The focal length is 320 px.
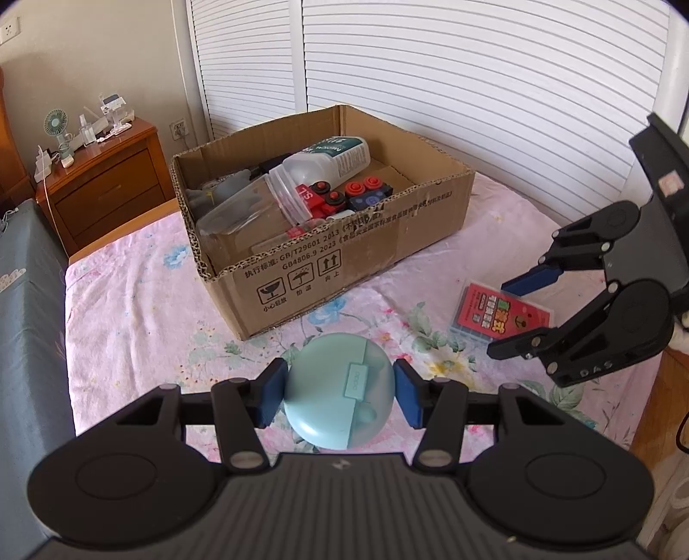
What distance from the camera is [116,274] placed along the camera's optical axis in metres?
0.300

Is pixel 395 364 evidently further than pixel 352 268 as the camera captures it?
No

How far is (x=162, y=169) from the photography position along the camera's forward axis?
946mm

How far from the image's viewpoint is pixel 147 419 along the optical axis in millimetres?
76

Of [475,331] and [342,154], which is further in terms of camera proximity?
[342,154]

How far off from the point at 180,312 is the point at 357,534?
10.70 inches

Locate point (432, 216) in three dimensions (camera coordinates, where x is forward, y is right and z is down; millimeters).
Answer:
(273, 80, -65)

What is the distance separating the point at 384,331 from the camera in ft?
0.825

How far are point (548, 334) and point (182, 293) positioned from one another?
0.304 metres

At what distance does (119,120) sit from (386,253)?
4.010 feet

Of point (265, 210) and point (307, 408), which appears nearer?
point (307, 408)

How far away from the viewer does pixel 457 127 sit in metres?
0.516

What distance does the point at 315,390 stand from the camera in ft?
0.433

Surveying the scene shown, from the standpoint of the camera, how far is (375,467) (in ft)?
0.189

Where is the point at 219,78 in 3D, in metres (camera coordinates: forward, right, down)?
(0.993, -0.477, -0.824)

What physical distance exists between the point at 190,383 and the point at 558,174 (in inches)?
22.98

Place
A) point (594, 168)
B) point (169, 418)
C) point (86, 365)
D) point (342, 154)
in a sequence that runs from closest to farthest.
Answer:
1. point (169, 418)
2. point (86, 365)
3. point (342, 154)
4. point (594, 168)

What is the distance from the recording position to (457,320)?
0.238 metres

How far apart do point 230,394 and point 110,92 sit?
146.1 cm

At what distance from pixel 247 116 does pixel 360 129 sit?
83.6 centimetres

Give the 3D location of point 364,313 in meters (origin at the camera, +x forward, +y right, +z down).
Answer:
(0.263, 0.019, 0.020)

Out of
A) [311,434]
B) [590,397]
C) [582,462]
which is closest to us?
[582,462]

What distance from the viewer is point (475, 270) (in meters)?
0.292
